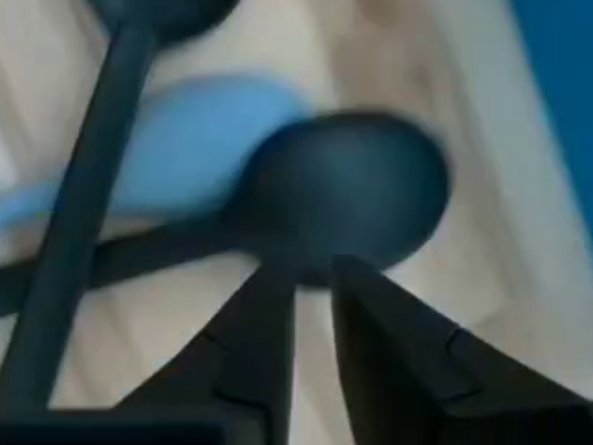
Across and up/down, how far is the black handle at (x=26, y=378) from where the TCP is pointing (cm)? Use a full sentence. The in-plane displacement between the gripper axis and the black handle at (x=26, y=378) amounts to 9.4cm to the left and 8.0cm down.
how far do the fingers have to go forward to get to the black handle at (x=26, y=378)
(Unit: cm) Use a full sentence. For the fingertips to be even with the black handle at (x=26, y=378), the arm must advance 7.4cm.
